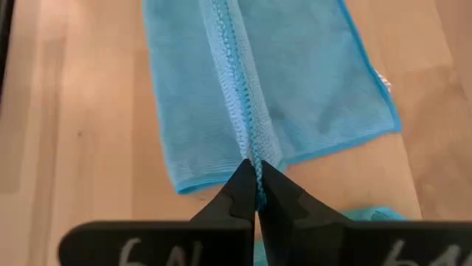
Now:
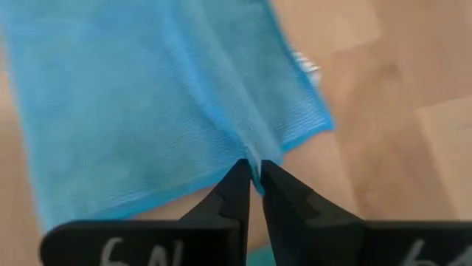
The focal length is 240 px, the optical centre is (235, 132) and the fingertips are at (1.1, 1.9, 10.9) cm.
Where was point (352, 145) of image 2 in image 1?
[416, 147]
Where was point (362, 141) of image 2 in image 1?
[425, 144]
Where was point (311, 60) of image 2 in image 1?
[386, 76]
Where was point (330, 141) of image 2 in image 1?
[397, 141]
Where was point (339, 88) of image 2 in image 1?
[409, 100]
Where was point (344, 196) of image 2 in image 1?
[406, 186]
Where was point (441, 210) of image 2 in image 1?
out of view
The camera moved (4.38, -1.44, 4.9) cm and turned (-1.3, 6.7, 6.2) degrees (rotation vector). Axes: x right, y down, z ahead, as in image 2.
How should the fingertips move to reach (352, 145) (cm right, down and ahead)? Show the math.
Match in image 1: (416, 147)
Lens distortion: small
Corrected for the turn = (416, 147) rotated by (1.3, -6.7, -6.2) degrees = (376, 124)
Parallax in x = 376 − 352 = 24 px
Pixels from centre = 376 − 235 = 141 px
Depth = (focal length × move right − pixels from centre × move ahead) ÷ parallax = (240 × 4.38 − 141 × 4.9) ÷ 24 = (1051.2 − 690.9) ÷ 24 = 360.3 ÷ 24 = 15.0 cm
Right of the camera = (x − centre x) × depth ÷ focal length = (352 − 235) × 15.0 ÷ 240 = 7.3 cm
Down from the camera = (y − centre y) × depth ÷ focal length = (145 − 132) × 15.0 ÷ 240 = 0.8 cm
From the fingertips = (right, down, depth) − fingertips = (7.3, 0.8, 15.0) − (1.1, 1.9, 10.9) = (6.2, -1.1, 4.1) cm
Between the fingers? no
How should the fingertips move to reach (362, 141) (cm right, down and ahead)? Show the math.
Match in image 1: (425, 144)
Lens distortion: small, but the parallax is too slight for a reliable depth
Estimated depth ≈ 14.1 cm
Right of the camera = (x − centre x) × depth ÷ focal length = (362 − 235) × 14.1 ÷ 240 = 7.5 cm
Down from the camera = (y − centre y) × depth ÷ focal length = (141 − 132) × 14.1 ÷ 240 = 0.5 cm
From the fingertips = (right, down, depth) − fingertips = (7.5, 0.5, 14.1) − (1.1, 1.9, 10.9) = (6.4, -1.4, 3.2) cm
Between the fingers? no
